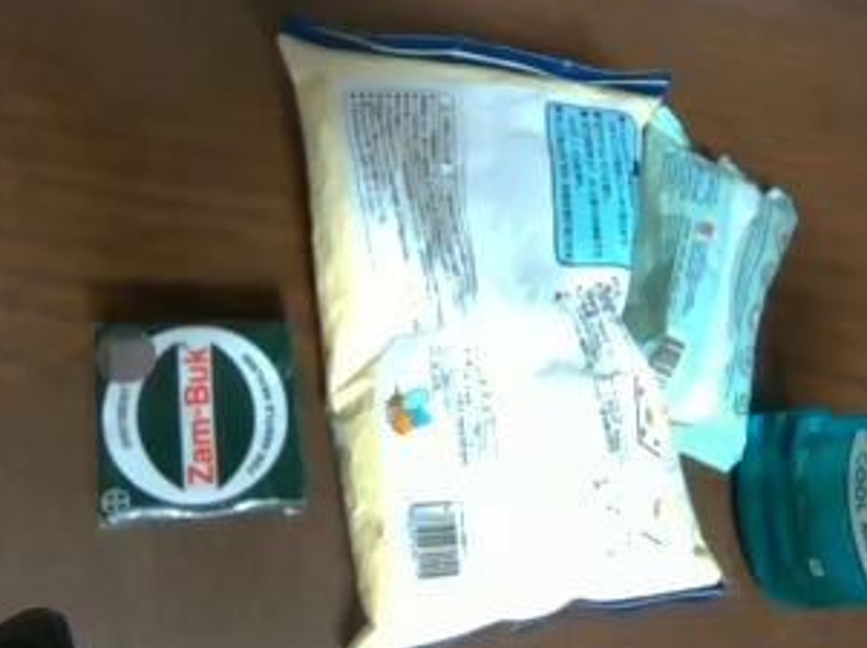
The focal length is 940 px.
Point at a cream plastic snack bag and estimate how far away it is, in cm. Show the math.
Position in the image: (499, 421)
Opposite edges: (472, 45), (533, 618)
Size in pixels = √((533 - 472)² + (618 - 45)²) = 576 px
True size ≈ 19.3 cm
Depth = focal length · true size / size in pixels = 940 · 19.3 / 576 = 31.5 cm
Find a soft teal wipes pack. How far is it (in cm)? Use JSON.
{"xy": [718, 223], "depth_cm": 36.1}
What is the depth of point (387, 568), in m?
0.300
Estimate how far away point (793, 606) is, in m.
0.385
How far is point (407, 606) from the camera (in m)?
0.298
